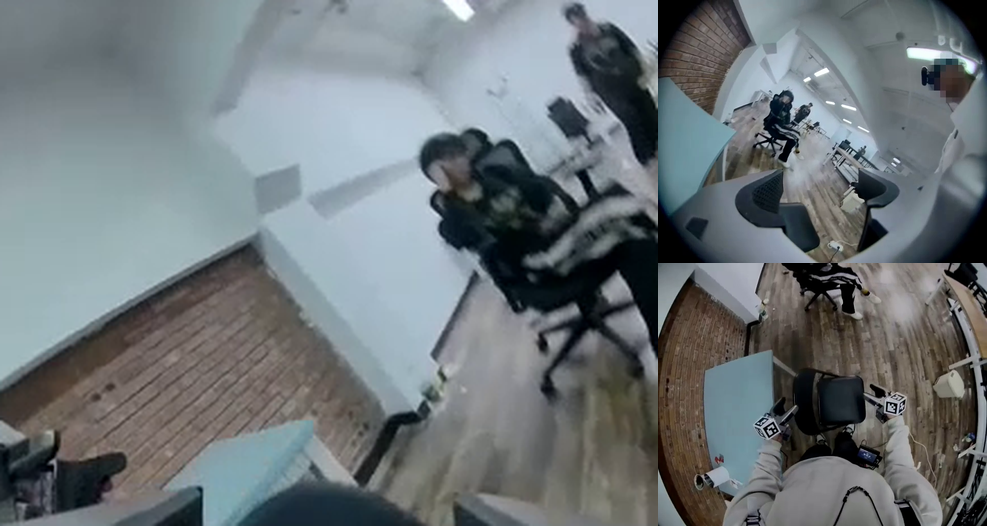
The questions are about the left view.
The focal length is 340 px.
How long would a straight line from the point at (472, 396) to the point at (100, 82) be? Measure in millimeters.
2889 mm
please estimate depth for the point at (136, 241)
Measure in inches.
56.4 in
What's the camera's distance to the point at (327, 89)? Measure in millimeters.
3569 mm
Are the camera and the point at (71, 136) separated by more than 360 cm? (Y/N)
N
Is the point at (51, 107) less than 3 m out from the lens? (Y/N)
Y
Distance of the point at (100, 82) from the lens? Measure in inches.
71.7 in
